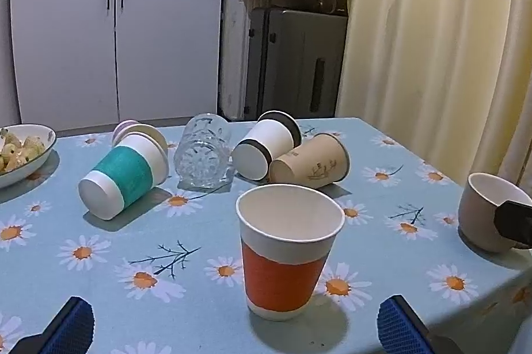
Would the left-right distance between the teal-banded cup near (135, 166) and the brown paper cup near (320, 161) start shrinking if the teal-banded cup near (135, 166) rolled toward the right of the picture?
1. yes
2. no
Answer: 1.
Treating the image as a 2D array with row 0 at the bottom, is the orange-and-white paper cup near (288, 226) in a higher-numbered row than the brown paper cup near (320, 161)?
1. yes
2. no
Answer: 2.
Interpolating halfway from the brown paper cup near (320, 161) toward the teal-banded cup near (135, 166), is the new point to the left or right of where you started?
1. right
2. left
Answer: 2.
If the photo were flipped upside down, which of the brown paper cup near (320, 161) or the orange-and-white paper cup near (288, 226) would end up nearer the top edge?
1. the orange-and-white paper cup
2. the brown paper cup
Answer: 1.
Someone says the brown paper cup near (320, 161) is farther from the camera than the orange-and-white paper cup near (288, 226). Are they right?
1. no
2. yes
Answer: 2.
